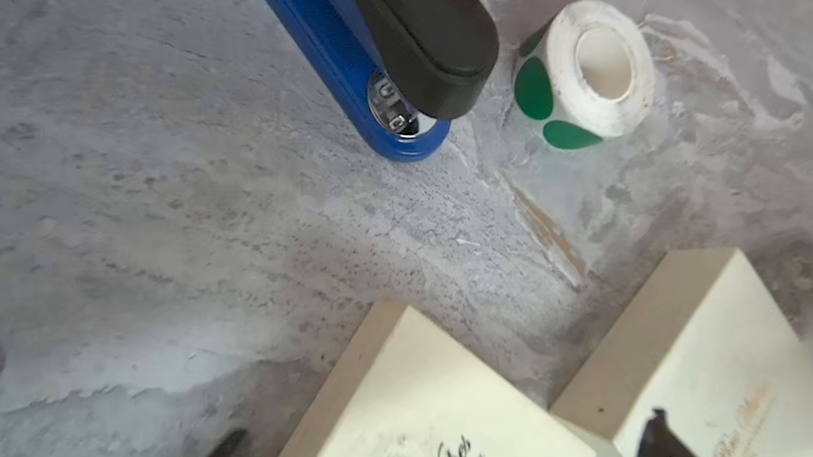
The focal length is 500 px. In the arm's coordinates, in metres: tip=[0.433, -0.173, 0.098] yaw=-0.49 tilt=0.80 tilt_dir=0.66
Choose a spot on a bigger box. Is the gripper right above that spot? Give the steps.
Bigger box: at (703, 354)
Where the gripper would land: (383, 401)
Gap right in the picture ≈ 0.119 m
Gap up in the picture ≈ 0.007 m
Picture right, in the arm's axes = (cos(yaw), sin(yaw)) = (cos(-0.49), sin(-0.49)) = (0.882, -0.471)
Picture up, in the arm's axes = (-sin(yaw), cos(yaw)) = (0.471, 0.882)
Move = gap right × picture right + gap up × picture up = 0.119 × (0.882, -0.471) + 0.007 × (0.471, 0.882) = (0.108, -0.050) m
Goal = tip + move = (0.433, -0.173) + (0.108, -0.050) = (0.541, -0.223) m
Length of the move = √(0.108² + (-0.050)²) = 0.119 m
Lined up (within 0.02 m)? 0.119 ≥ 0.02, so no
